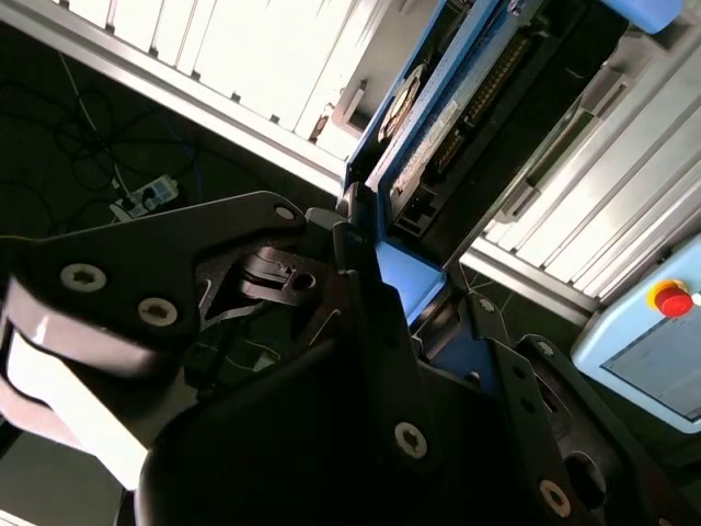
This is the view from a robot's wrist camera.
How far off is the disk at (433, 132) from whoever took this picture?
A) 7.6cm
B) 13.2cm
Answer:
B)
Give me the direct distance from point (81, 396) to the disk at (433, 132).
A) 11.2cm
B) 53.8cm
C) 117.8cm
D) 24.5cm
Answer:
A)
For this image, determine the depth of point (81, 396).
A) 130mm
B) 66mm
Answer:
B)
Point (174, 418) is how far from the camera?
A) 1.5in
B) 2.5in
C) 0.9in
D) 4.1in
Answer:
B)
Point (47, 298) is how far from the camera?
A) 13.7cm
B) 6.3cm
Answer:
B)
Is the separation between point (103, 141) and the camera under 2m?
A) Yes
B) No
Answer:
A)
